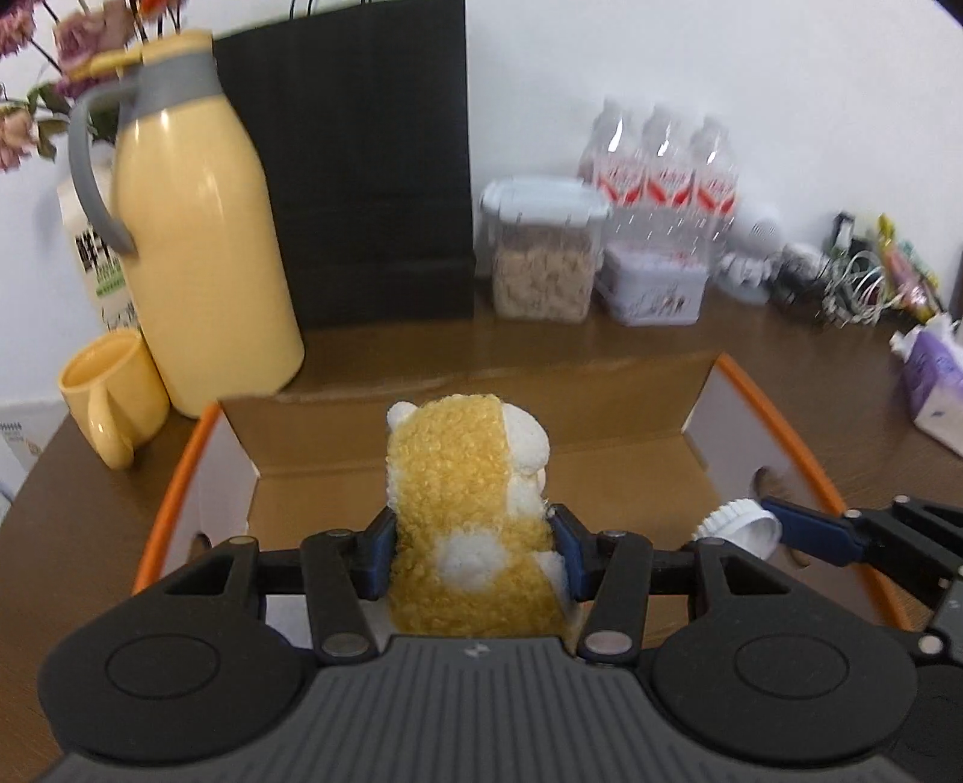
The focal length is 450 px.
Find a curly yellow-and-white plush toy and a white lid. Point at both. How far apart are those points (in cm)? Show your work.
Curly yellow-and-white plush toy: at (476, 567), depth ≈ 11.2 cm
White lid: at (519, 199), depth ≈ 38.0 cm
Difference in the image plane ≈ 23.1 cm
Depth difference = 38.0 − 11.2 = 26.8 cm
Straight-line distance = √(difference in the image plane² + depth difference²) = √(23.1² + 26.8²) = 35.4 cm
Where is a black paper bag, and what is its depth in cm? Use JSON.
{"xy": [349, 102], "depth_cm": 32.0}
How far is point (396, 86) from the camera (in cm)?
31.1
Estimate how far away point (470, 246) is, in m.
0.408
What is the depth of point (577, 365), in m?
0.264
